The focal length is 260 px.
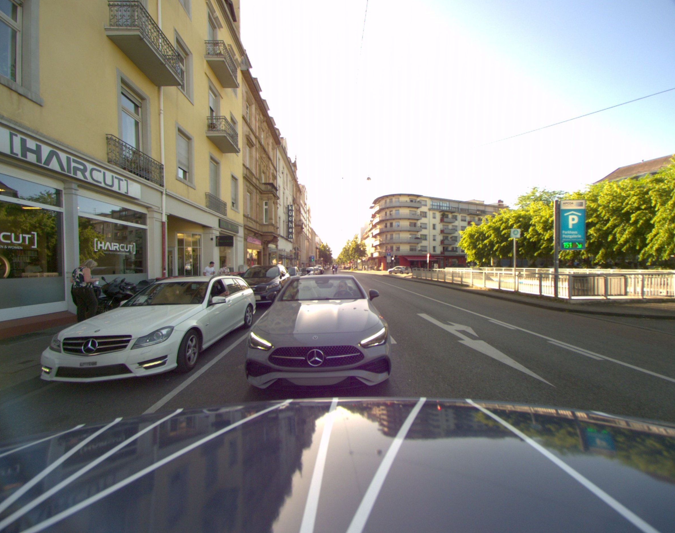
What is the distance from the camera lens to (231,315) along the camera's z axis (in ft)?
18.3

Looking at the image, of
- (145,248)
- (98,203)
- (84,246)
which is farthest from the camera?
(84,246)

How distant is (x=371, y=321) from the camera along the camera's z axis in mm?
3756

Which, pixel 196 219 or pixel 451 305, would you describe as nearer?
pixel 451 305

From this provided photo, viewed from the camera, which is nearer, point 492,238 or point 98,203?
point 98,203

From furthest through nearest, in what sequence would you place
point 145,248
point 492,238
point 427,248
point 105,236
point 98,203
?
point 427,248, point 492,238, point 105,236, point 145,248, point 98,203

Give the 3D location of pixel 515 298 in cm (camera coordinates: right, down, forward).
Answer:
(811, 147, 1185)

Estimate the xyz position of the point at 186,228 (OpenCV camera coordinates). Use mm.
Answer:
(-7886, -1941, 13440)

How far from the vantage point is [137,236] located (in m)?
9.25

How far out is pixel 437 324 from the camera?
717cm

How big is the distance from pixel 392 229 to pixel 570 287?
52070 millimetres

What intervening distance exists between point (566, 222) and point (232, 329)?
1268cm

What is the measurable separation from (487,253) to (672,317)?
2502 centimetres

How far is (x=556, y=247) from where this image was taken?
33.9ft

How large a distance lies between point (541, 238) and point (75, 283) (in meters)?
31.4

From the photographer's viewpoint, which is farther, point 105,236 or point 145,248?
point 105,236

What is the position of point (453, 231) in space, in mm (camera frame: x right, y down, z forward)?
(29272, -8739, 65920)

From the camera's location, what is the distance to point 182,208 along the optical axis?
11.4 meters

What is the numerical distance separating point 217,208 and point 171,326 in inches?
494

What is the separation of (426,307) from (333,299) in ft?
18.8

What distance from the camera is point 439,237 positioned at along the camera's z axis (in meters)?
65.8

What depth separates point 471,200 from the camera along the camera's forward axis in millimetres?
77737

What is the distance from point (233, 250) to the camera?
1793 cm
